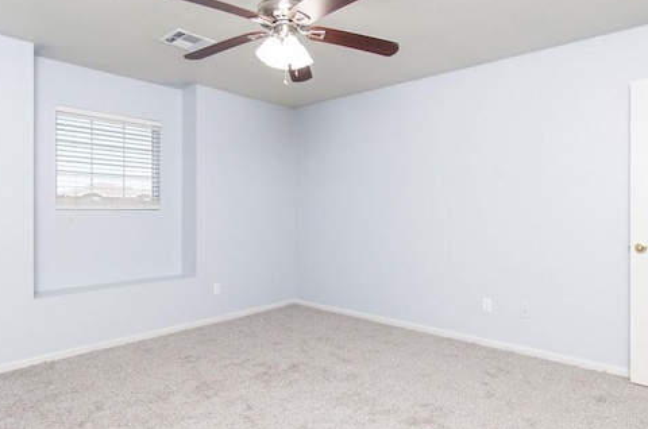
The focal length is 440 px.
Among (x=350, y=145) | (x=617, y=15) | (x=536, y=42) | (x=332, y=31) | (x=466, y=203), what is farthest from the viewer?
(x=350, y=145)

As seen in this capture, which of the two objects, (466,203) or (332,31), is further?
(466,203)

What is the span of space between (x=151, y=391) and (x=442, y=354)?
7.07ft

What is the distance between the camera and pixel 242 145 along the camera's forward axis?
5.04 metres

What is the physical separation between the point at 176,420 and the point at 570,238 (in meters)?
2.96

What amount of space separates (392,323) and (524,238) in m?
1.63

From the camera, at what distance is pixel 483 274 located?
3819 mm

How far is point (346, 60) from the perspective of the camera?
367cm

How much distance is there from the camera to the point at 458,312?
400 cm

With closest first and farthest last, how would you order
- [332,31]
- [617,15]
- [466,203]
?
[332,31], [617,15], [466,203]

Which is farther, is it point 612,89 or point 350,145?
point 350,145

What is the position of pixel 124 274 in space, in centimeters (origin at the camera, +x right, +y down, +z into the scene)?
(-192, 57, 444)

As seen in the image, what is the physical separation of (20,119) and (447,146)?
3.49 metres

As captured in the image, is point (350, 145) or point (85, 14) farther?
point (350, 145)

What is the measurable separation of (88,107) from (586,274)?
174 inches

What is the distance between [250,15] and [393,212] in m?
2.82

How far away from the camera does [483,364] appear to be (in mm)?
3342

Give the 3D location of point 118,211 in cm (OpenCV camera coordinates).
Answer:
(-197, -4, 437)

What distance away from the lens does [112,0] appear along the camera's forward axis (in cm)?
269

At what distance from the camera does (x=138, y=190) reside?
4.53 meters

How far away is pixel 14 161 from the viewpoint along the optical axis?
3.41 metres

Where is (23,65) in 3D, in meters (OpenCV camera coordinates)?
(-2.25, -1.13, 3.41)

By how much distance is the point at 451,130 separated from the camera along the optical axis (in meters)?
4.00
